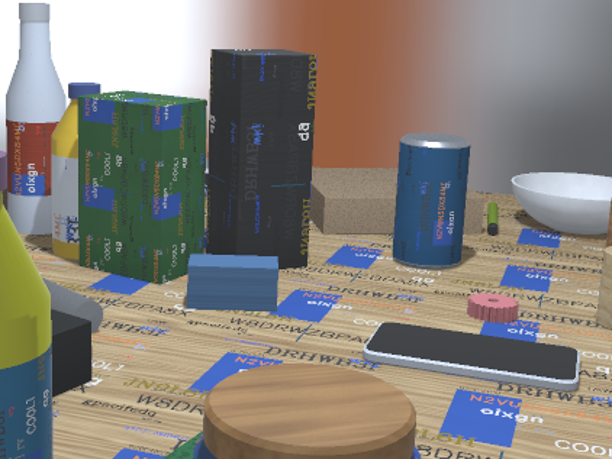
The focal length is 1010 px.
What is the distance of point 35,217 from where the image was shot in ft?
3.320

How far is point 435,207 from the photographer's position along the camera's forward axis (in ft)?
3.082

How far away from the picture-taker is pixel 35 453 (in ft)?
1.312

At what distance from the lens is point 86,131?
2.885 ft

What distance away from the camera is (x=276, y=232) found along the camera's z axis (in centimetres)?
92.2

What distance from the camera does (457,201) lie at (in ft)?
3.105

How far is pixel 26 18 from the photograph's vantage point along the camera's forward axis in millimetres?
978

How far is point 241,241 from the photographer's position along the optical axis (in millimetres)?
907

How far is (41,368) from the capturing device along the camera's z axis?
396mm
